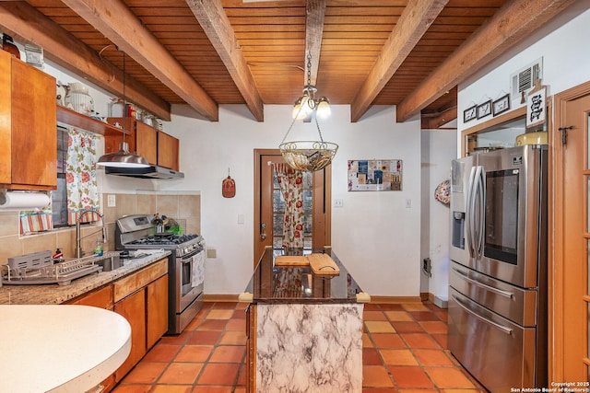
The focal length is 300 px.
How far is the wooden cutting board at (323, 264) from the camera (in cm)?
226.2
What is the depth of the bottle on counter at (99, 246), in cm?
272.5
